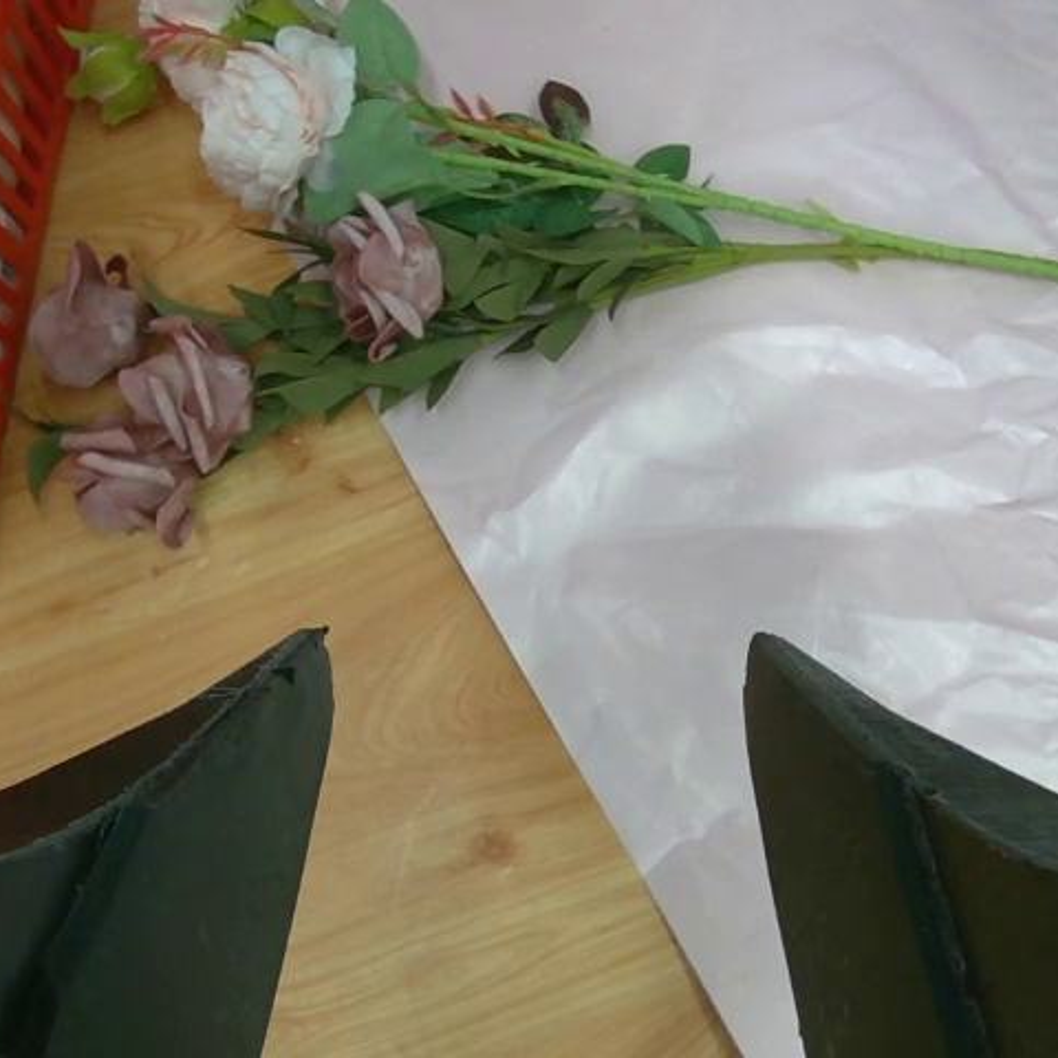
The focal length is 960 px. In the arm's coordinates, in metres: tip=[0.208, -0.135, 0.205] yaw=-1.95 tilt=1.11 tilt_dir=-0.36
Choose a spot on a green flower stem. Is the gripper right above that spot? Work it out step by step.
Green flower stem: at (693, 197)
Spot straight below the gripper: (551, 708)
Offset right in the picture ≈ 0.051 m
Offset up in the picture ≈ 0.189 m
Picture right, in the arm's axes = (cos(yaw), sin(yaw)) = (cos(-1.95), sin(-1.95)) = (-0.370, -0.929)
Picture up, in the arm's axes = (-sin(yaw), cos(yaw)) = (0.929, -0.370)
Move = offset right × picture right + offset up × picture up = 0.051 × (-0.370, -0.929) + 0.189 × (0.929, -0.370) = (0.157, -0.117) m
Goal = tip + move = (0.208, -0.135) + (0.157, -0.117) = (0.365, -0.252) m
Distance to move = √(0.157² + (-0.117)²) = 0.196 m
Lined up (within 0.02 m)? 0.196 ≥ 0.02, so no
